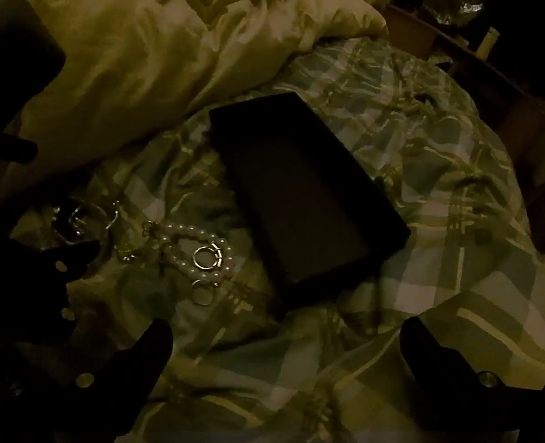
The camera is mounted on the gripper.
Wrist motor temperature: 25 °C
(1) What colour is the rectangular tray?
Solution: Black
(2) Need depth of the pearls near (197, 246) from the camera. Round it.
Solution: 9 in
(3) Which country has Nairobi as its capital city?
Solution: Kenya
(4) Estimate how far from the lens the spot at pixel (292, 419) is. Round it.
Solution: 5 in
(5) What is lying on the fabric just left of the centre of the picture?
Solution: Pearl-like beaded jewellery with metal rings
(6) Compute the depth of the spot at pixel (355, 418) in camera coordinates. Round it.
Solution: 4 in
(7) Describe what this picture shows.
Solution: A dimly lit view of an empty dark tray and some beaded jewellery lying on rumpled plaid bedding, with dark gripper parts at the edges.
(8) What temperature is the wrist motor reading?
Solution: 25 °C
